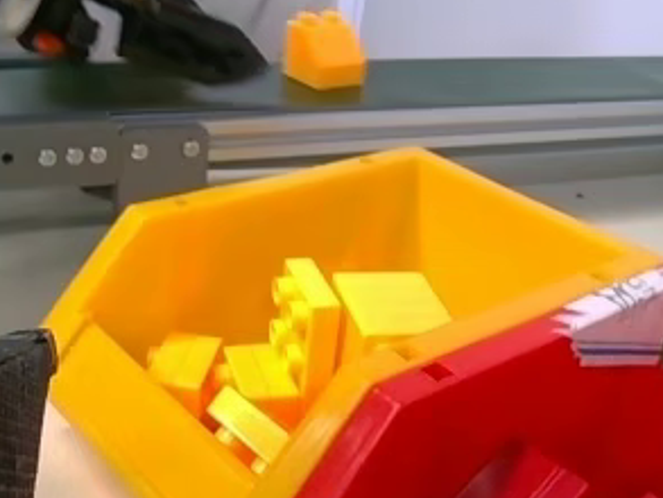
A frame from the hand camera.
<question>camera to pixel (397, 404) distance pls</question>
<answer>20.8 centimetres</answer>
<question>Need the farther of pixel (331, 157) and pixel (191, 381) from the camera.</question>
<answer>pixel (331, 157)</answer>
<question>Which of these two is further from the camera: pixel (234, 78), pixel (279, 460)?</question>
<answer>pixel (234, 78)</answer>
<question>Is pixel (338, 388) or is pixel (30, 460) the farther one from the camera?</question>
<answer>pixel (338, 388)</answer>
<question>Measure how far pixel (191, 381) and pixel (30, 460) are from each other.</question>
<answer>18.9 centimetres</answer>
